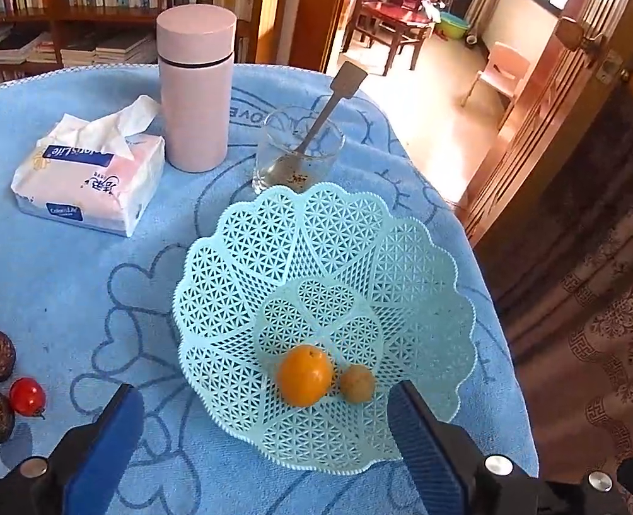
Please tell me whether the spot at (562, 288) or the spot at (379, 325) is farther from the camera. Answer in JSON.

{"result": "spot at (562, 288)"}

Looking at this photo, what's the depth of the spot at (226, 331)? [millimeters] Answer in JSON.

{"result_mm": 273}

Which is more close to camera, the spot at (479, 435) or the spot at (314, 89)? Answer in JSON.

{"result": "spot at (479, 435)"}

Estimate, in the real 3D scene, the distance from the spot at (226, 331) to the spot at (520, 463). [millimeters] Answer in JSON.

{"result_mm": 258}

